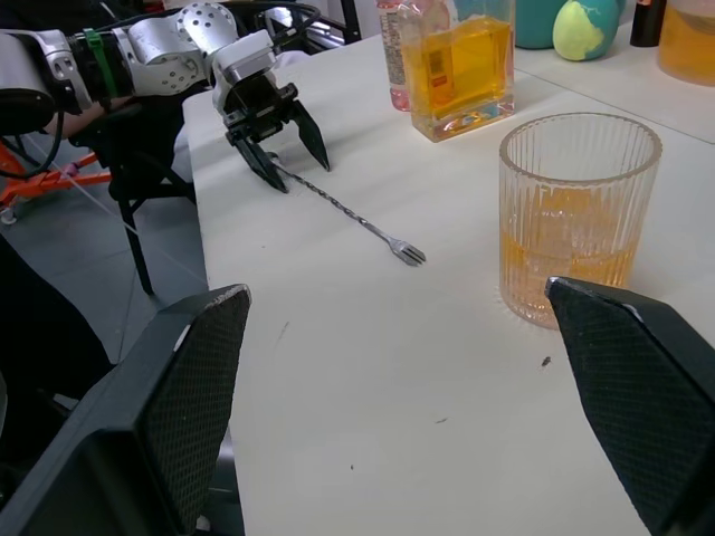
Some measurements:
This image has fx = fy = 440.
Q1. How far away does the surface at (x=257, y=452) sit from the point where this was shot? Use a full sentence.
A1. The surface at (x=257, y=452) appears at a camera distance of 0.220m.

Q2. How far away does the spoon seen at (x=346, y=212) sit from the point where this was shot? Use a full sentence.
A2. The spoon seen at (x=346, y=212) appears at a camera distance of 0.364m.

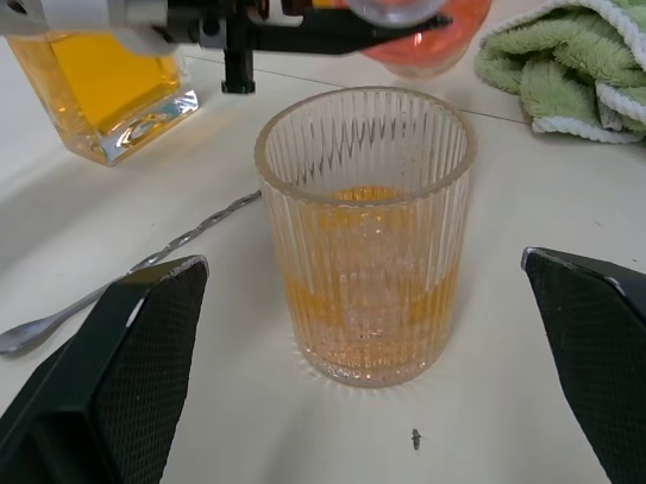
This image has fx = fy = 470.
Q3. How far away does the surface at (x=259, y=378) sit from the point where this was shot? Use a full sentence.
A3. The surface at (x=259, y=378) appears at a camera distance of 0.193m.

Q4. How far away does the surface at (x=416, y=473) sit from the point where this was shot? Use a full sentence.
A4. The surface at (x=416, y=473) appears at a camera distance of 0.160m.

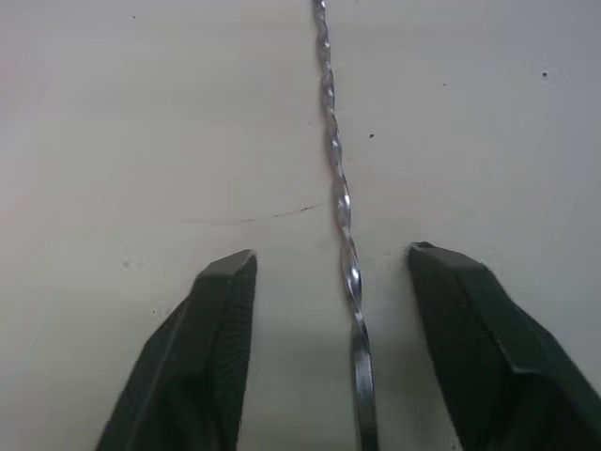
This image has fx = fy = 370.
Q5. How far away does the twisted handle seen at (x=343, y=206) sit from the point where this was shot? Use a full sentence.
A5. The twisted handle seen at (x=343, y=206) appears at a camera distance of 0.108m.

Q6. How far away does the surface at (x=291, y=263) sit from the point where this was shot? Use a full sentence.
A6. The surface at (x=291, y=263) appears at a camera distance of 0.102m.

